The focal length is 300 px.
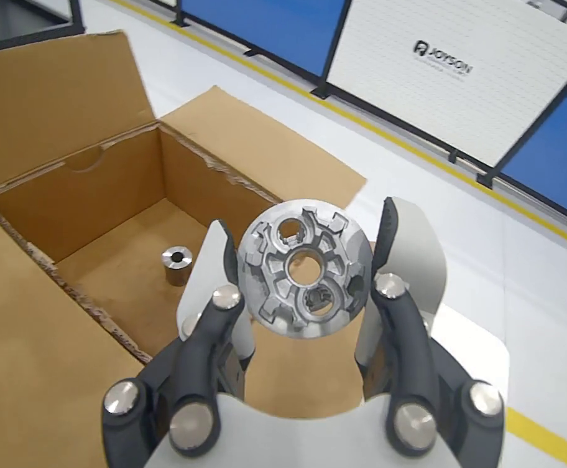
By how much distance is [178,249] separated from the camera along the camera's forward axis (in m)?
0.439

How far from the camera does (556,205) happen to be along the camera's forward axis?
1977 millimetres

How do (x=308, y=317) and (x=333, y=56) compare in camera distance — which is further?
(x=333, y=56)

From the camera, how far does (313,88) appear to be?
7.670 feet

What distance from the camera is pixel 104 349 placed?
253mm

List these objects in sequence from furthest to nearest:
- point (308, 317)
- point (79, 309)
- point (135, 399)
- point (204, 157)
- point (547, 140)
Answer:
point (547, 140) → point (204, 157) → point (79, 309) → point (308, 317) → point (135, 399)

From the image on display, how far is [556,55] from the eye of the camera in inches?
58.20

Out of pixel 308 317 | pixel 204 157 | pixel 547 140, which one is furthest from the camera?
pixel 547 140

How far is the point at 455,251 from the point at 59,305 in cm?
163.9

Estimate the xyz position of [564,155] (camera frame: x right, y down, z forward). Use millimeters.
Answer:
(1915, -515, 1771)

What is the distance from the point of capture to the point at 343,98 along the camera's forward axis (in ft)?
7.651

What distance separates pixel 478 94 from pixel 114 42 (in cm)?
223.4

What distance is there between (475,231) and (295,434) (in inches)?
77.15

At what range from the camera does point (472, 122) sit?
6.429 feet

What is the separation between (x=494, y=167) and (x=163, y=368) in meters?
2.587

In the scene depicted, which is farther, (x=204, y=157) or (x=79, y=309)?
(x=204, y=157)

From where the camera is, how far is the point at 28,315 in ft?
0.826

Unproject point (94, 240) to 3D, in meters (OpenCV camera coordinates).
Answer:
(-0.283, 0.012, 0.474)

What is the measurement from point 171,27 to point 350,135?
5.891ft

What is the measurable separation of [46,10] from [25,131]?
59.8cm

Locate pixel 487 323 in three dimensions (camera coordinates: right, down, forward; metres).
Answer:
(0.883, 0.410, 1.256)

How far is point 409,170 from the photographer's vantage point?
190.4 centimetres

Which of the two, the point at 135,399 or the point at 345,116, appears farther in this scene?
the point at 345,116
